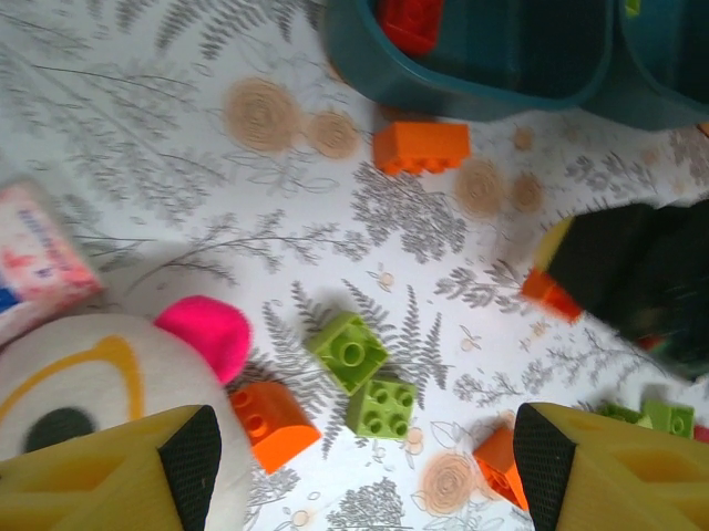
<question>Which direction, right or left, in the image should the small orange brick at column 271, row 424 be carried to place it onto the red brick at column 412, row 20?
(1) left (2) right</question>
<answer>2</answer>
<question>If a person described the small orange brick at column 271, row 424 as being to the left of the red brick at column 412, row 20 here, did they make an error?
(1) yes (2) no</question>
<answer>2</answer>
